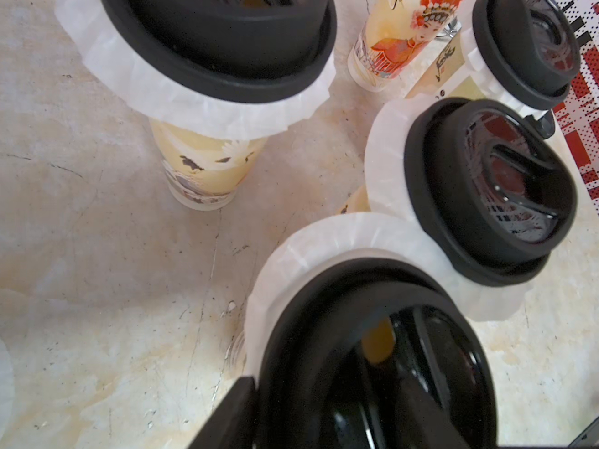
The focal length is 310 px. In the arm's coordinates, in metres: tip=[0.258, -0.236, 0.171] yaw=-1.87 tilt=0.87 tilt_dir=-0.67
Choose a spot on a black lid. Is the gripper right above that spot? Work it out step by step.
Black lid: at (374, 375)
Where the gripper would land: (323, 392)
Error right in the image ~ 0.010 m
Error up in the image ~ 0.006 m
Image right, in the arm's axes = (cos(yaw), sin(yaw)) = (cos(-1.87), sin(-1.87)) = (-0.295, -0.956)
Image up, in the arm's axes = (-sin(yaw), cos(yaw)) = (0.956, -0.295)
Move = error right * image right + error up * image up = 0.010 * (-0.295, -0.956) + 0.006 * (0.956, -0.295) = (0.003, -0.011) m
Goal = tip + move = (0.258, -0.236) + (0.003, -0.011) = (0.261, -0.247) m
Distance to move = sqrt(0.003**2 + (-0.011)**2) = 0.011 m
Lined up (within 0.02 m)? 0.011 < 0.02, so yes
